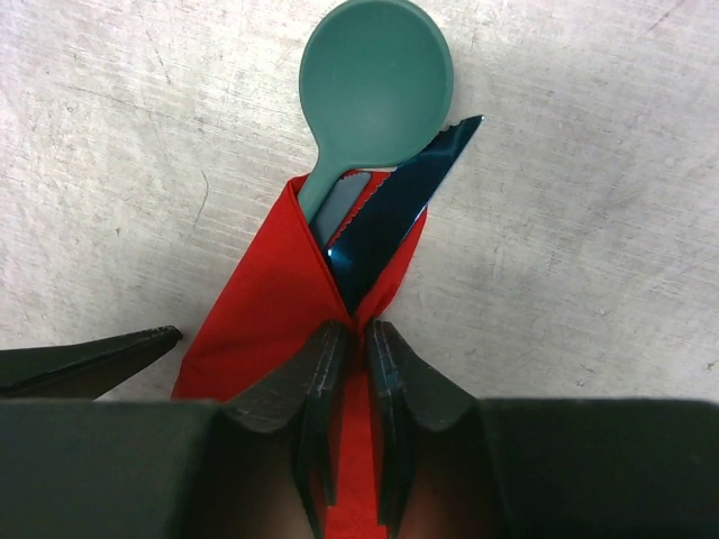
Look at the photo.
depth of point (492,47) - 11.8cm
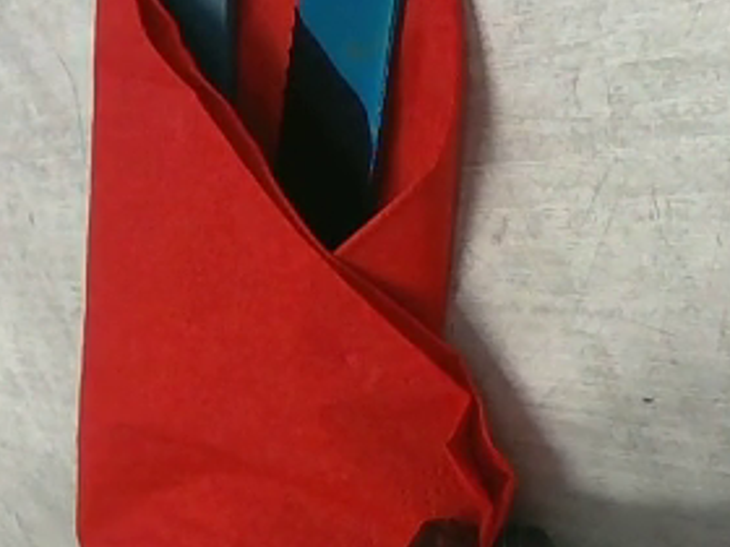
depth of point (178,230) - 15.9cm
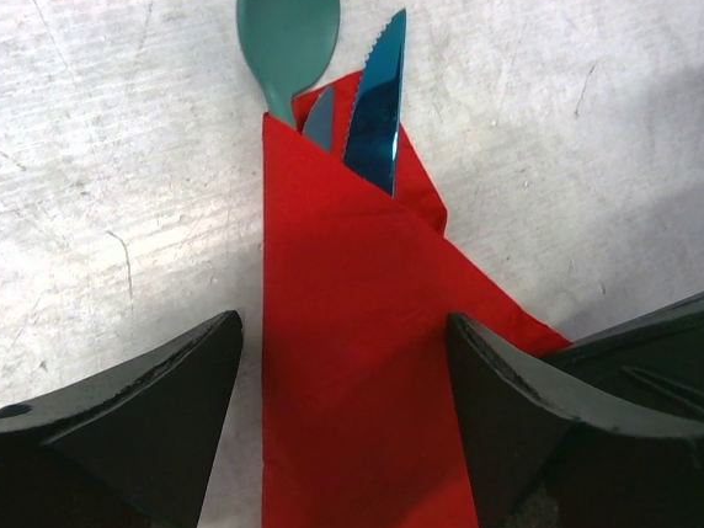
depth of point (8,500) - 5.6cm
